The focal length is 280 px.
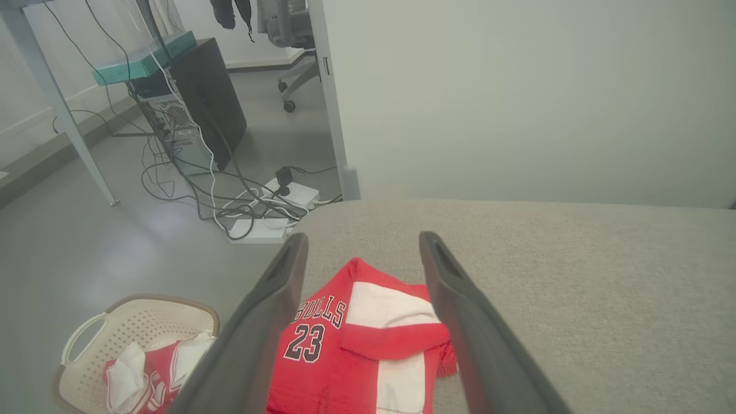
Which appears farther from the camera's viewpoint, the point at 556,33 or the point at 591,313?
the point at 556,33

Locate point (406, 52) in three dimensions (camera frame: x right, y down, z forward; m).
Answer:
(0.074, -0.336, 0.553)

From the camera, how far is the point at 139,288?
85.6 cm

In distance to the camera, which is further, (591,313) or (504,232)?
(504,232)

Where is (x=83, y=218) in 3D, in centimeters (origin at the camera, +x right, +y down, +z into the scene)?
(-125.1, -1.6, 118.1)

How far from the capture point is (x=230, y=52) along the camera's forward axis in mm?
2558

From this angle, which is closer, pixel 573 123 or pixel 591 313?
pixel 591 313

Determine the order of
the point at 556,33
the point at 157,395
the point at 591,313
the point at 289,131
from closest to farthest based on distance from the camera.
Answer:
the point at 591,313, the point at 556,33, the point at 157,395, the point at 289,131

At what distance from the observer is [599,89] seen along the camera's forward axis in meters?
0.528

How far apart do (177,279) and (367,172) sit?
2.240ft

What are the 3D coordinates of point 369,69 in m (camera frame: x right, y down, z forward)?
(0.001, -0.319, 0.589)

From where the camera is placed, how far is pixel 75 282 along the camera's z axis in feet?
3.011

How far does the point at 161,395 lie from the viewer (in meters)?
0.559

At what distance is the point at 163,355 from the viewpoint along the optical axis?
62.1cm

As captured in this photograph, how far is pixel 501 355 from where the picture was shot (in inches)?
2.31

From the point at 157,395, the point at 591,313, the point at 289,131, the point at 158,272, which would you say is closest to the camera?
the point at 591,313

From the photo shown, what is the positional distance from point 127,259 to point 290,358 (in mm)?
1062

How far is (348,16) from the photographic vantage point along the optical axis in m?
0.529

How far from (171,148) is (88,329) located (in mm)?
778

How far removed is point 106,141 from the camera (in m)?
1.767

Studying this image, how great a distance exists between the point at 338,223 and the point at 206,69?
4.109 feet

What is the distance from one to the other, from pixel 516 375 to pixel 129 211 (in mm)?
1533

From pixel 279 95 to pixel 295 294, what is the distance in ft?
7.471
